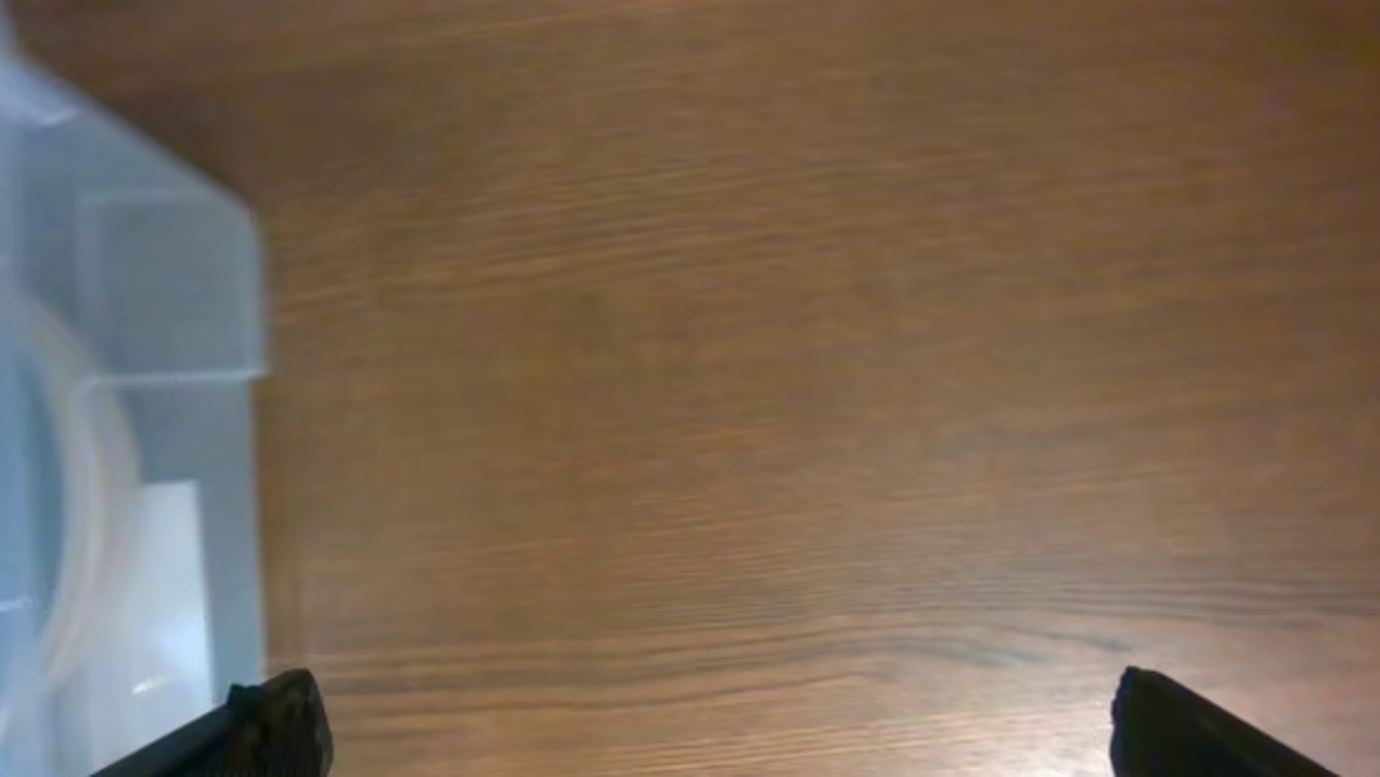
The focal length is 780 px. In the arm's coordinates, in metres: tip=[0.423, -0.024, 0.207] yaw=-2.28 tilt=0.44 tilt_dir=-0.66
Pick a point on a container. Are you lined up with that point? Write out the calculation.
Container: pixel (157, 275)
Where the gripper would land: (717, 526)
Error right in the picture ~ -0.228 m
Error up in the picture ~ 0.098 m
Picture right, in the arm's axes = (cos(yaw), sin(yaw)) = (cos(-2.28), sin(-2.28)) = (-0.651, -0.759)
Picture up, in the arm's axes = (-sin(yaw), cos(yaw)) = (0.759, -0.651)
Move = error right * picture right + error up * picture up = -0.228 * (-0.651, -0.759) + 0.098 * (0.759, -0.651) = (0.223, 0.109) m
New position = tip + move = (0.423, -0.024) + (0.223, 0.109) = (0.646, 0.085) m
Distance to move = sqrt(0.223**2 + 0.109**2) = 0.248 m
Lined up (within 0.02 m)? 0.248 >= 0.02, so no
